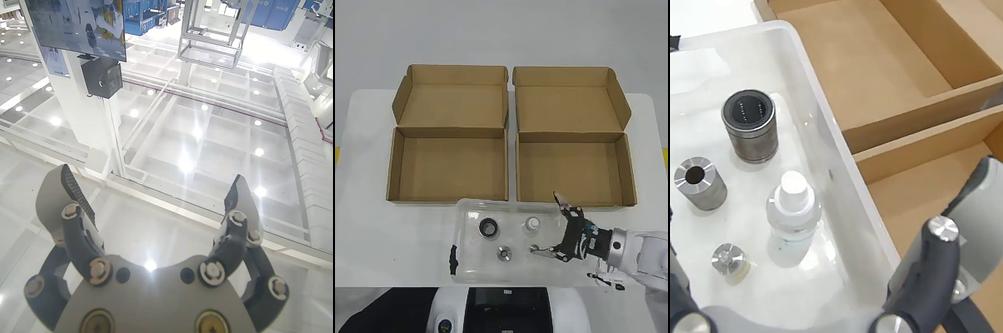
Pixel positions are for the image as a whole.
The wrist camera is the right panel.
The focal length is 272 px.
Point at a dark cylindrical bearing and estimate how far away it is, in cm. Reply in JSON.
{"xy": [749, 126], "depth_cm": 25.1}
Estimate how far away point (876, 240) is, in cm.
18.4
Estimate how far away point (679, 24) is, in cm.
42.0
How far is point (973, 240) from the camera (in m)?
0.08
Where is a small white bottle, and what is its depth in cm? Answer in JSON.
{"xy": [791, 217], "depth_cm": 17.0}
